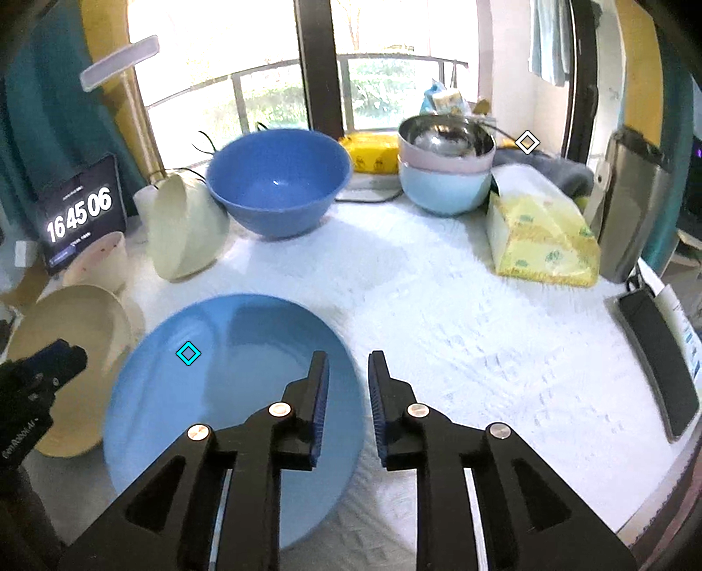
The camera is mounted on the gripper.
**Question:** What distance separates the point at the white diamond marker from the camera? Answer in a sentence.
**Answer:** The camera is separated from the point at the white diamond marker by 173.1 cm.

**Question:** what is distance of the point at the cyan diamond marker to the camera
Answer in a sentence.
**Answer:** The camera is separated from the point at the cyan diamond marker by 18.9 cm.

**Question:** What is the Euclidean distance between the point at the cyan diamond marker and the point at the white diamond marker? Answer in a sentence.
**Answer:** The point at the cyan diamond marker and the point at the white diamond marker are 265.5 cm apart.

